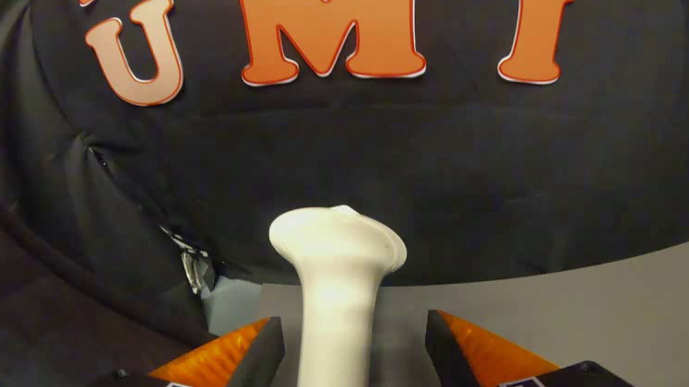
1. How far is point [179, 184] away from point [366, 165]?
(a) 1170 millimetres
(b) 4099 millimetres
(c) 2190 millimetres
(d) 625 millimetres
d
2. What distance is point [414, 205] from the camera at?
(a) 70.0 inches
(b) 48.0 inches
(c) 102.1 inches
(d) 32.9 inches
d
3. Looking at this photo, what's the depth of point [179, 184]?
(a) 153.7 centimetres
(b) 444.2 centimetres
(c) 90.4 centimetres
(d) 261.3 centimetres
c
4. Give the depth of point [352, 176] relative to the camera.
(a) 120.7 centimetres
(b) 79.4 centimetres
b
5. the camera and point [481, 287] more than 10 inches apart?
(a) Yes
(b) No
b
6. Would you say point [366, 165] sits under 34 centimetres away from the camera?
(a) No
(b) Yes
a
